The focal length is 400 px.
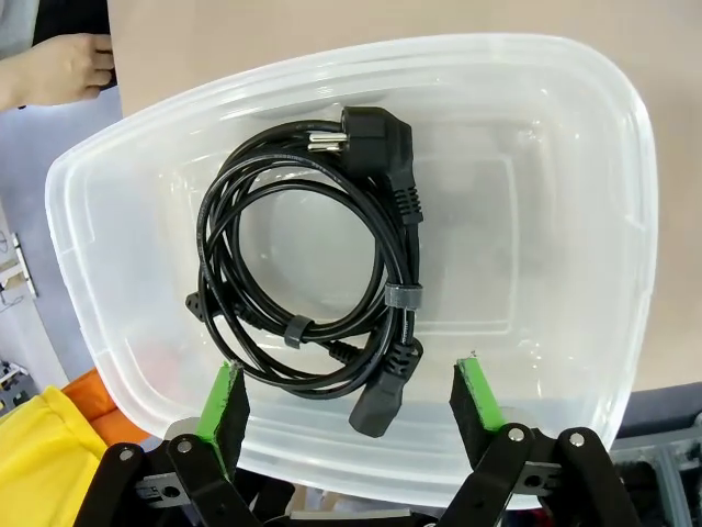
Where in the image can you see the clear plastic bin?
(569,219)

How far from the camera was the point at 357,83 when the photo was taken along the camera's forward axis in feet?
0.492

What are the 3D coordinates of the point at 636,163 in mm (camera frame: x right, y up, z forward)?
(96, 36, 105)

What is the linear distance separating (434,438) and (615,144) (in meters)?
0.190

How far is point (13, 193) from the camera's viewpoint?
1.951 metres

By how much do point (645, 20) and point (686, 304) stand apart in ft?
0.628

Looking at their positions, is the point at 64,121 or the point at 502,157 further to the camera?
the point at 64,121

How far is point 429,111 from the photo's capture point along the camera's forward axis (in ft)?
0.743

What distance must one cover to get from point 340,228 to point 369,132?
98 millimetres

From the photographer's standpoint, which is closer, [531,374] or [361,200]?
[361,200]

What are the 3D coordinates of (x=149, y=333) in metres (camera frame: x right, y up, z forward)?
(-0.164, -0.052, 0.295)

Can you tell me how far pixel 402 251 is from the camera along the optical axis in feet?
0.665

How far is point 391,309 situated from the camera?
8.20 inches

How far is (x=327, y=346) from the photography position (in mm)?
277

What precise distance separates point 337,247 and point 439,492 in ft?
0.568

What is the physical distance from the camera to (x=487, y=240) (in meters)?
0.243

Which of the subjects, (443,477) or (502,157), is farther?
(502,157)

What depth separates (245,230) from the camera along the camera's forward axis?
298 millimetres
